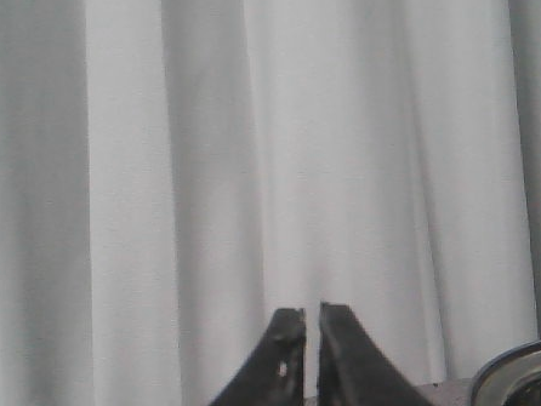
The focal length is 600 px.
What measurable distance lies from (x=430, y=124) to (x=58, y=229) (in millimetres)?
410

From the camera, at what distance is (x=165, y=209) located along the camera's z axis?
0.625 meters

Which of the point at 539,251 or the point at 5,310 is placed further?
the point at 539,251

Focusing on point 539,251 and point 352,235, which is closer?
point 352,235

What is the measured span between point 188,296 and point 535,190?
0.416m

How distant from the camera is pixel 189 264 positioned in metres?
0.643

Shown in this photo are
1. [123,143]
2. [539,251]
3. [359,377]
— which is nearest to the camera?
[359,377]

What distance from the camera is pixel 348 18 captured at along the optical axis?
61.2 cm

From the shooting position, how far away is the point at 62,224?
2.076 ft

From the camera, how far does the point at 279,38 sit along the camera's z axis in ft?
2.045

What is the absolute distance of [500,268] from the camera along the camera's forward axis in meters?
0.663

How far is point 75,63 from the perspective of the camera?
620mm

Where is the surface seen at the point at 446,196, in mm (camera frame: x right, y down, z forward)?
(198, -7, 660)

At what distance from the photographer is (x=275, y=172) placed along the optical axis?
644 millimetres

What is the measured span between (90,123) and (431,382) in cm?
46.3

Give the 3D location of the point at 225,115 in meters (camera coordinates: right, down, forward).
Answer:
(-0.049, -0.094, 0.647)

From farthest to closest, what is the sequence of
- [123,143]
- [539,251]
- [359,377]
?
[539,251] > [123,143] > [359,377]

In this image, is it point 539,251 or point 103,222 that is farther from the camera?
point 539,251

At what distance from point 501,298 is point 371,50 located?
315 millimetres

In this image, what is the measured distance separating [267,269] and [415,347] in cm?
18.8

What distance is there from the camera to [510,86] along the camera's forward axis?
637mm

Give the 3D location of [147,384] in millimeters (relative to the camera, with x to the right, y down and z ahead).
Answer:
(-130, 193, 644)

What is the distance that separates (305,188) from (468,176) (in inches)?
7.29
